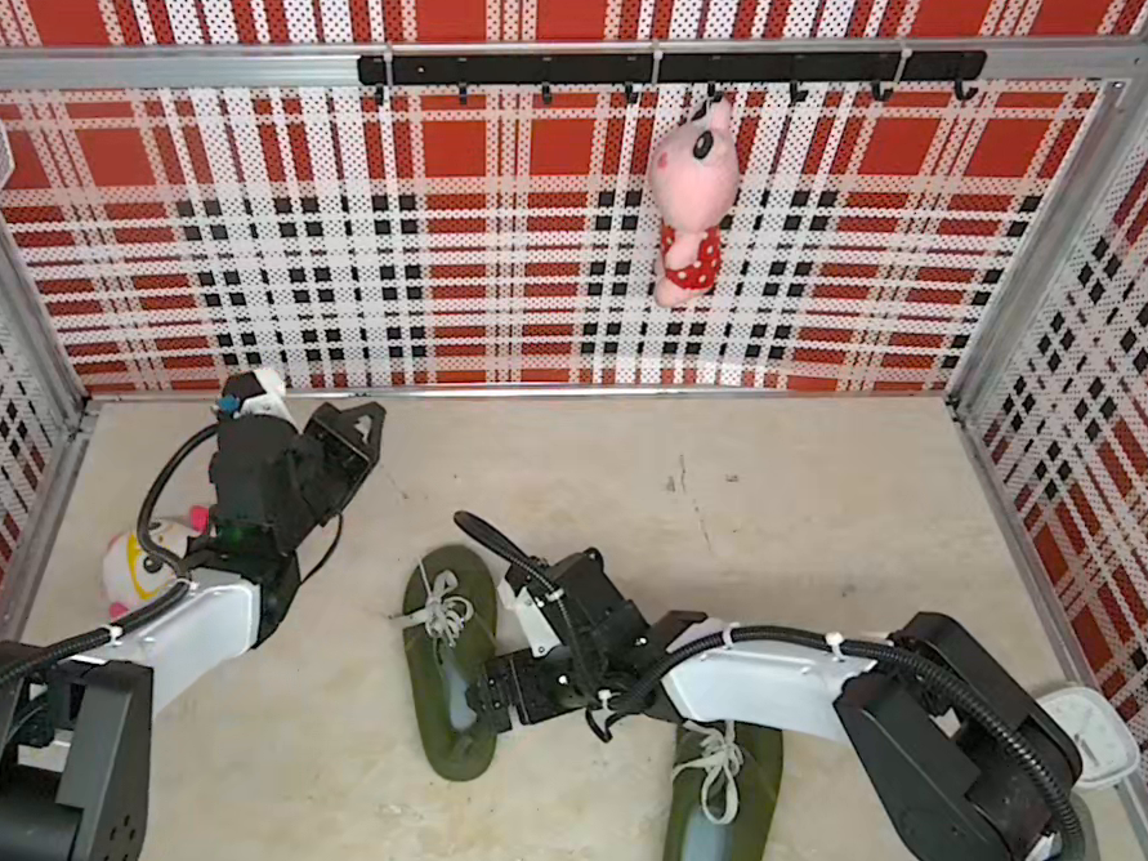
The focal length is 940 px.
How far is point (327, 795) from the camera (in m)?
0.905
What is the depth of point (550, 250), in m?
1.128
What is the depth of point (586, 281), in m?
1.171
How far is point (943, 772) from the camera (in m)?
0.500
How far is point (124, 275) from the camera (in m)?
1.137
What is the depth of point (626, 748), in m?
0.934
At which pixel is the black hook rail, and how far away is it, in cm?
(795, 72), 91.6 cm
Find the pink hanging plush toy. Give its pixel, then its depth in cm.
(693, 154), 91.8 cm
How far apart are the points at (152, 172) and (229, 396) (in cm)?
34.8
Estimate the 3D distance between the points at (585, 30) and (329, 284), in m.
0.427
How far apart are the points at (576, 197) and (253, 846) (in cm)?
75.8
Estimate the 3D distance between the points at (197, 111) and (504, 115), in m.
0.316
